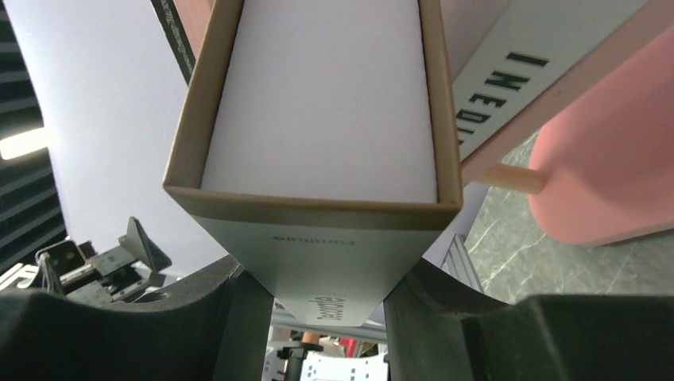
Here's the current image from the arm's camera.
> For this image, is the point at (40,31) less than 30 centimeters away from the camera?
No
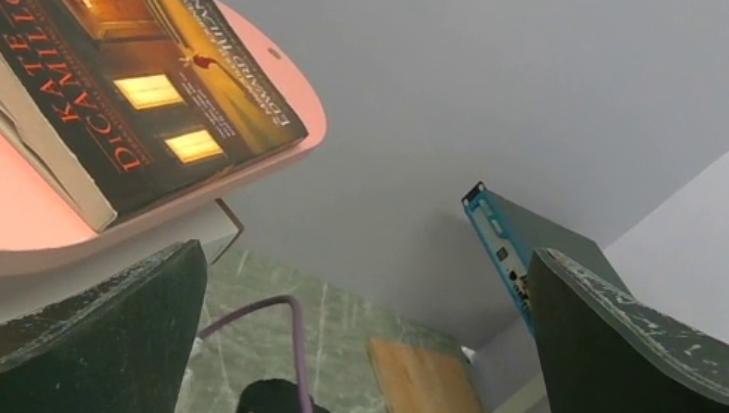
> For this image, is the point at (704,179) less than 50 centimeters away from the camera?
No
